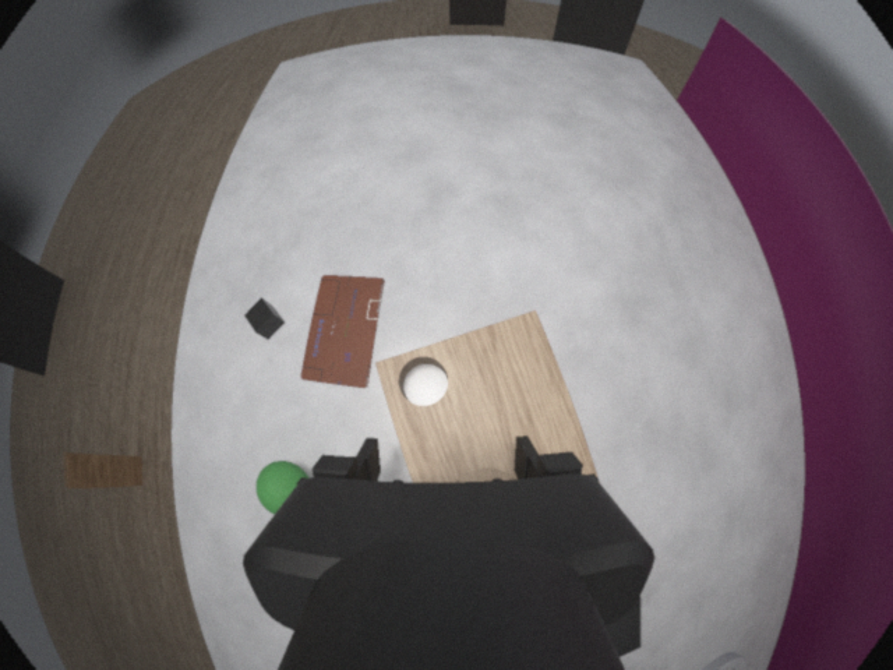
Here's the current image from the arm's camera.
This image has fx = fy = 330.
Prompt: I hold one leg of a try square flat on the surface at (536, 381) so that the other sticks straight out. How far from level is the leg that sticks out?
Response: 90°

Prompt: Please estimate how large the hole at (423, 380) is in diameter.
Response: 3.1 cm

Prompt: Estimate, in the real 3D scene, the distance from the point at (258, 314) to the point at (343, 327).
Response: 6.8 cm

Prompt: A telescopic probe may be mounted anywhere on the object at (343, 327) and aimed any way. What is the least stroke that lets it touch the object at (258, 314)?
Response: 2.3 cm

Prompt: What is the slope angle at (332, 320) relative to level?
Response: 0°

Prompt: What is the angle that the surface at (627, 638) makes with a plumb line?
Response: 90°

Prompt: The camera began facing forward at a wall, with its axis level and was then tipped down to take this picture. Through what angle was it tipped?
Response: 74°

